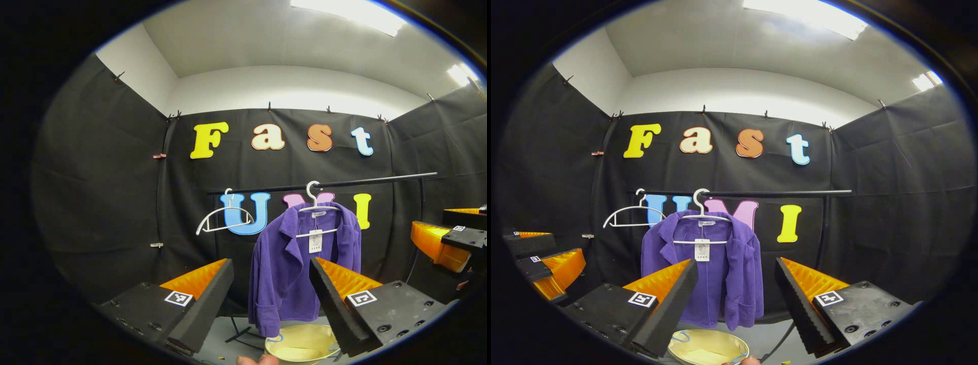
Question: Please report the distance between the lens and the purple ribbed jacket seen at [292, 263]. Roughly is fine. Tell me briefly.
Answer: Somewhere near 48 cm.

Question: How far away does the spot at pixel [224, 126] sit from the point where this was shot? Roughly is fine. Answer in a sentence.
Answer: It's roughly 118 cm from the lens.

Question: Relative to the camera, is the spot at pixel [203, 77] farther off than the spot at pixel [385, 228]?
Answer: yes

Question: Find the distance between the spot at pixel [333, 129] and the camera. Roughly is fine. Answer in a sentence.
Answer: The spot at pixel [333, 129] sits about 105 cm away.

